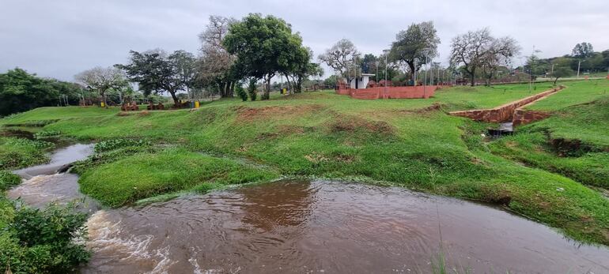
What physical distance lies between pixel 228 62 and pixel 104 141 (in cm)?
1954

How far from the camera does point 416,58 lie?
4878 cm

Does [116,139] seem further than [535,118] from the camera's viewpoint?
Yes

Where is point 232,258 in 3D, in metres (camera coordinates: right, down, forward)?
(-1.59, 2.71, 7.00)

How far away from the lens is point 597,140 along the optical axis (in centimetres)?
1275

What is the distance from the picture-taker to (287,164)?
46.1 ft

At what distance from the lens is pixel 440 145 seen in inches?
536

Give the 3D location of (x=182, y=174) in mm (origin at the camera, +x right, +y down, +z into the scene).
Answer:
(-4843, 1473, 12492)

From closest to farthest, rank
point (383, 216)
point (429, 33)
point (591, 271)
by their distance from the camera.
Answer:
point (591, 271) < point (383, 216) < point (429, 33)

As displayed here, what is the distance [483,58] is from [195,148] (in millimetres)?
45401

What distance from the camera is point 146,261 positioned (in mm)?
6949

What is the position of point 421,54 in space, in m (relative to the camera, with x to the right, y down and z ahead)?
(17.54, -12.28, 47.06)

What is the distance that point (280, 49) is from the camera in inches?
1163

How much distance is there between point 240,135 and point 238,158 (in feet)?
11.4

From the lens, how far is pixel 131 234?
8219mm

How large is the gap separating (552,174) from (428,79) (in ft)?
213

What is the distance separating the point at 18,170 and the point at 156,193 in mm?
9287

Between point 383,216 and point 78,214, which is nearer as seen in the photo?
point 78,214

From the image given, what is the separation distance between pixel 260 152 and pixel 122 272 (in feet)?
32.4

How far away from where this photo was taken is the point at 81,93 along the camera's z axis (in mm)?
55812

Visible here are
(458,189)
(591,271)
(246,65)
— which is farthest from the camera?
(246,65)

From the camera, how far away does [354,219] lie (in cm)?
884

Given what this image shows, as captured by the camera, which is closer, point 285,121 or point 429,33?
point 285,121
